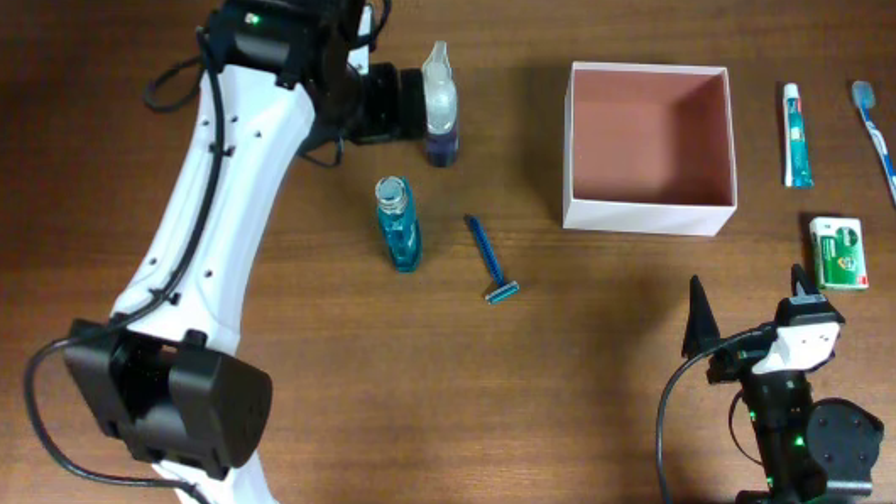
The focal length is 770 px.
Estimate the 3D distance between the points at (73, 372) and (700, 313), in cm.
52.3
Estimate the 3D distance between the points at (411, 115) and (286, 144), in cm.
20.6
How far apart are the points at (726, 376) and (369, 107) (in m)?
0.413
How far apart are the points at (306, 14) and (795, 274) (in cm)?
53.0
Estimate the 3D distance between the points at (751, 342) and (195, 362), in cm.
48.9
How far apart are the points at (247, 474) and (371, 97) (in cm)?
32.4
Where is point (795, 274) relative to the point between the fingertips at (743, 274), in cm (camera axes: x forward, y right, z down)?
-1.1, 4.8, -0.1
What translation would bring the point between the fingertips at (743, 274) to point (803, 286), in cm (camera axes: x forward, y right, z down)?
-2.5, 5.0, 0.9
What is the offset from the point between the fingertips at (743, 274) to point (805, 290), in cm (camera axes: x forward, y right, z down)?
-2.7, 5.1, 1.2
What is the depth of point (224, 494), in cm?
54.5
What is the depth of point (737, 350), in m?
0.696
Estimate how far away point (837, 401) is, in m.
0.610
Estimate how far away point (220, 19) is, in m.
0.507
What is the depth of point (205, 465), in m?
0.493
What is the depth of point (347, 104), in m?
0.627
